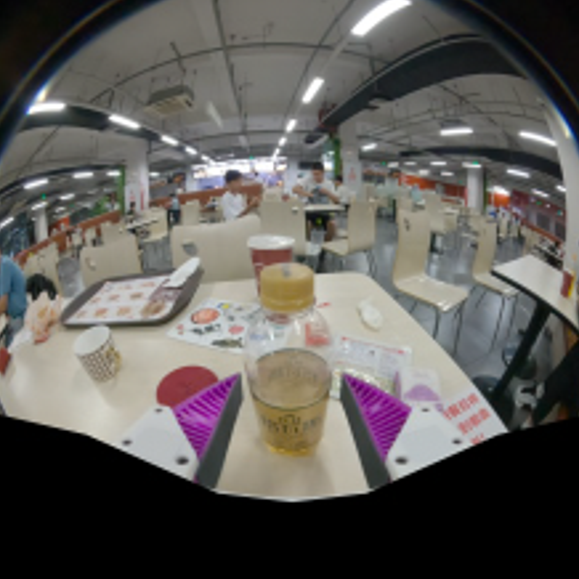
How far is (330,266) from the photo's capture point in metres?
2.61

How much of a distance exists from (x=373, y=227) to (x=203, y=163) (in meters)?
6.96

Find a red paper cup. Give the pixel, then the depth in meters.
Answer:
(272, 253), 0.401 meters

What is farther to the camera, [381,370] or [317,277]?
[317,277]

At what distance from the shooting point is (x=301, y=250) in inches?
68.98

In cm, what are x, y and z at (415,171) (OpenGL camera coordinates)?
(433.3, 409.9, -636.2)

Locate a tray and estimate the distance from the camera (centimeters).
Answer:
(128, 301), 47.2 centimeters

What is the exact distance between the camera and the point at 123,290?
53.6 cm

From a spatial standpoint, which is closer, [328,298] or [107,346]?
[107,346]

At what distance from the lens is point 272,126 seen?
224.77 inches

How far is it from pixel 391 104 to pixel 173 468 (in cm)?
570.9

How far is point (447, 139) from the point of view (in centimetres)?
414.7

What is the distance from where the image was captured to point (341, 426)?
21.0 cm

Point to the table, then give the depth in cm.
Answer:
[394,328], 37.0 cm

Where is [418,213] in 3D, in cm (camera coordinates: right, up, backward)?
(78.8, 46.7, -121.2)

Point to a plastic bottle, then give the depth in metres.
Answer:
[290,394], 0.121 metres

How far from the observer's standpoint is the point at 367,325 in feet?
1.25

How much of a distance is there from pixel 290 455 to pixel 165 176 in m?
8.41

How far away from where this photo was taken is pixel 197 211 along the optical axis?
3599 millimetres

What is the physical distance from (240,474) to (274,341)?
0.16 meters

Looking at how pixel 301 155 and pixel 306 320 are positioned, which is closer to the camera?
pixel 306 320
